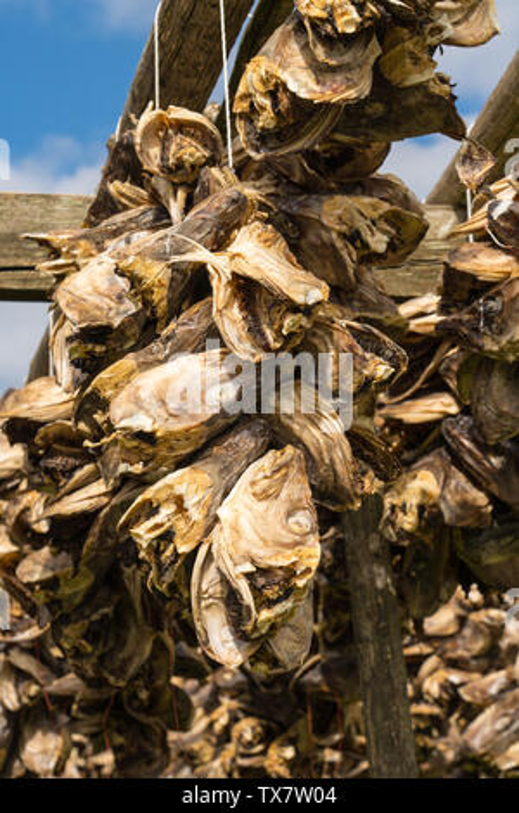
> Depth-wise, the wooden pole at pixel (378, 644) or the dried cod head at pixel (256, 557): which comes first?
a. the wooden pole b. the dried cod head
b
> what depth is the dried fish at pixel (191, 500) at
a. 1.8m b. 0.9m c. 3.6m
a
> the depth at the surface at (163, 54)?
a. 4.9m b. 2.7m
b
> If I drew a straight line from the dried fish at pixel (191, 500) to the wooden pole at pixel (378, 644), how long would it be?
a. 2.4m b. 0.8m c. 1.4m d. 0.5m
c
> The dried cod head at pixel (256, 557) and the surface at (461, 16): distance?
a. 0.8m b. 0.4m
a
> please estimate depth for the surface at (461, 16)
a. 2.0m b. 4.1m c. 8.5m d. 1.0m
a
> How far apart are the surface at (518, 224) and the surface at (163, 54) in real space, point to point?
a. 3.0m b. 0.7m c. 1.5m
b
